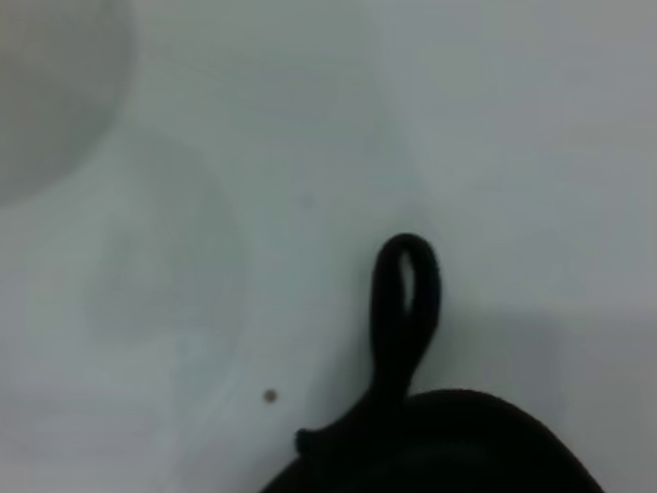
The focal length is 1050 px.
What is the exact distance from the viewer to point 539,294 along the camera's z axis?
0.240m

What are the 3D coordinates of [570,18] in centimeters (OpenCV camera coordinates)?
(5.8, -5.5, 26.1)

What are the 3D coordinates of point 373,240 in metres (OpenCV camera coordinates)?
(0.010, -0.001, 0.232)

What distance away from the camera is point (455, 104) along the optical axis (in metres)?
0.248

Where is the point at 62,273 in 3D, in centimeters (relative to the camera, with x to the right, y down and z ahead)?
(-5.4, 0.5, 21.1)

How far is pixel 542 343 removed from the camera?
0.778ft

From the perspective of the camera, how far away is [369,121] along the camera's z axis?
241 mm

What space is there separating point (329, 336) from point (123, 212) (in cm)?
5.1

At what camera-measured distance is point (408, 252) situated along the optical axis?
0.233 m

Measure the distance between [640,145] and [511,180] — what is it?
3.4 centimetres

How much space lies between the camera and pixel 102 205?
21.7 centimetres

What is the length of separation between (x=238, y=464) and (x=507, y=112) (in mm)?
103

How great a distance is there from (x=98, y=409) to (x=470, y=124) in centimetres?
10.7

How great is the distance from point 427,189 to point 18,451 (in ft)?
0.345

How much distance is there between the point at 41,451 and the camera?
0.661 ft

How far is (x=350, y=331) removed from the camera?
0.740ft

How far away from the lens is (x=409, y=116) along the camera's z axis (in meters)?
0.244

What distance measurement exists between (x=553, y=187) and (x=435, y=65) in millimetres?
39
